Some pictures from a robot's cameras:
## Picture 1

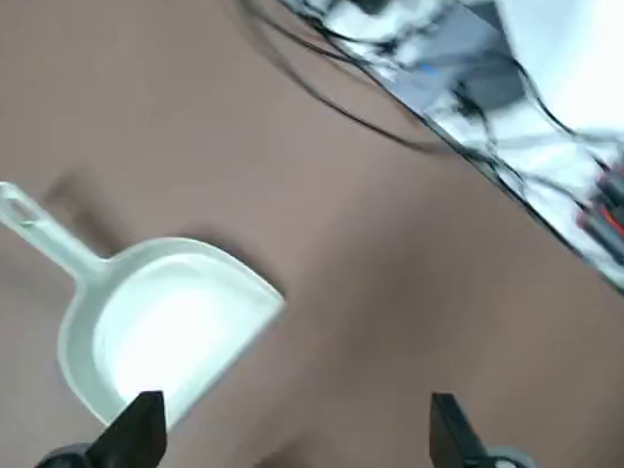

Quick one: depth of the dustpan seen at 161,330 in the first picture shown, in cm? 53
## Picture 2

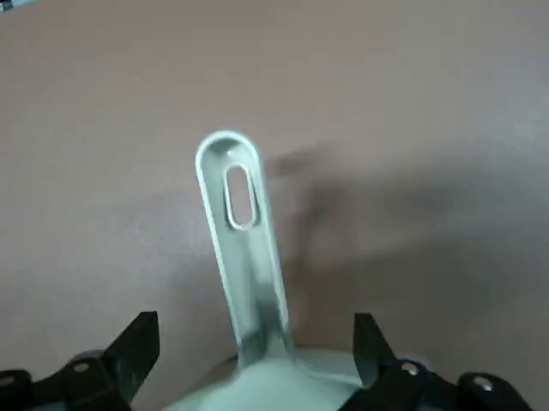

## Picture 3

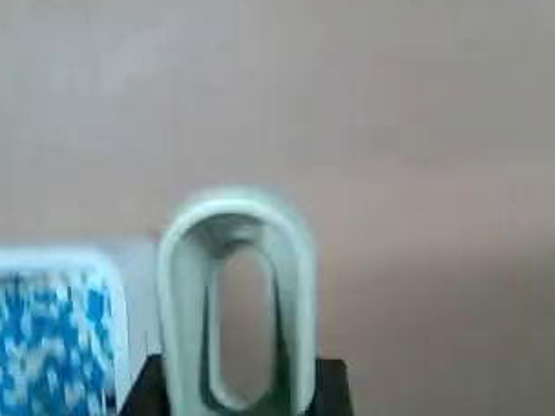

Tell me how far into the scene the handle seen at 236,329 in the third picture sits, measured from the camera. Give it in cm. 46
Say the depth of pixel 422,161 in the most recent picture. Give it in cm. 45
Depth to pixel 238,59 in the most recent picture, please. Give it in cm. 45
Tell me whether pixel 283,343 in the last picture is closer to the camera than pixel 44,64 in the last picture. Yes.
